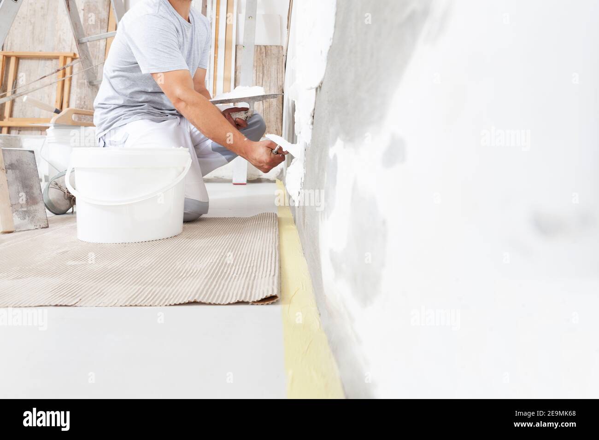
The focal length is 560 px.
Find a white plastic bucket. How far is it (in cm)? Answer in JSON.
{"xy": [128, 193], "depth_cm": 152.9}
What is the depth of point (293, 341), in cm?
99.3
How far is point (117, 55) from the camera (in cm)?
179.8
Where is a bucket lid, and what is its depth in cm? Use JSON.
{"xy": [128, 157], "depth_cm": 151.1}
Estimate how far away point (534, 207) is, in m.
0.616
